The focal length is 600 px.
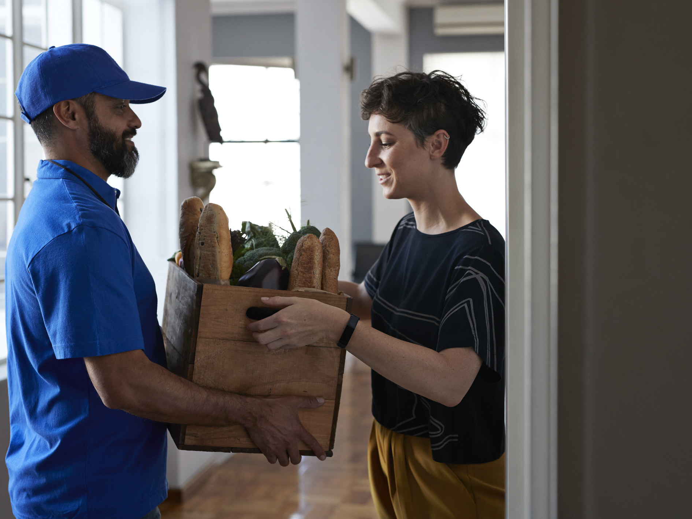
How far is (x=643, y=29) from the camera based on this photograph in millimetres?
728

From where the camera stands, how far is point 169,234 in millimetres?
3313

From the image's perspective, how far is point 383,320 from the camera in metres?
1.53

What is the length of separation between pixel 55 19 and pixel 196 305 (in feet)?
7.43

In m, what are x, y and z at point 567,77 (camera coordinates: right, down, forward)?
(0.28, -0.23, 0.75)

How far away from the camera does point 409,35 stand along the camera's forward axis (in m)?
7.41

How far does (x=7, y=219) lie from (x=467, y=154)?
19.3ft

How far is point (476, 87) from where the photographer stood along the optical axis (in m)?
7.38

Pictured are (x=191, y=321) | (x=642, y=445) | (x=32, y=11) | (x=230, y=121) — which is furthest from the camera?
(x=230, y=121)

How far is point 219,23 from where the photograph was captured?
7.47m

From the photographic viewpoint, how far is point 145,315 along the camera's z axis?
1322 mm

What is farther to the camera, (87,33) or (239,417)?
(87,33)

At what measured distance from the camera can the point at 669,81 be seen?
726mm

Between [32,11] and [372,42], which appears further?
[372,42]

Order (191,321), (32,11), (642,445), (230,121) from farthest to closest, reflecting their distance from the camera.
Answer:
(230,121)
(32,11)
(191,321)
(642,445)

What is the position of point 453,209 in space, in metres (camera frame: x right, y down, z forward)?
(0.26, -0.12, 1.47)

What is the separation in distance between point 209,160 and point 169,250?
0.55 m

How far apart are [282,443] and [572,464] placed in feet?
2.11

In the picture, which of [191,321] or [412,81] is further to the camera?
[412,81]

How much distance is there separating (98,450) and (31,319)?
298mm

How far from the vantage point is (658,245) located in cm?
74

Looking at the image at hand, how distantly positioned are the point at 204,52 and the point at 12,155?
1.43m

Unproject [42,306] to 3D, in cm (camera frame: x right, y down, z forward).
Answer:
(-58, 9, 114)
